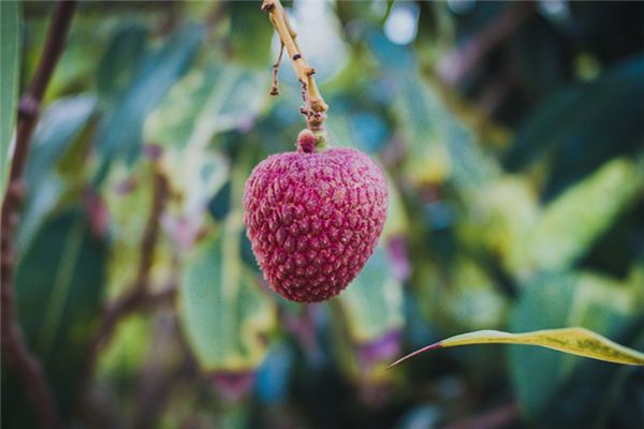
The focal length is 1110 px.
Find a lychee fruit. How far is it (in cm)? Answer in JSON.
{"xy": [315, 218], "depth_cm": 24.9}
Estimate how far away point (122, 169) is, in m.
0.373
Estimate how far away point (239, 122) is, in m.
0.371
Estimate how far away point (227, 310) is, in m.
0.373
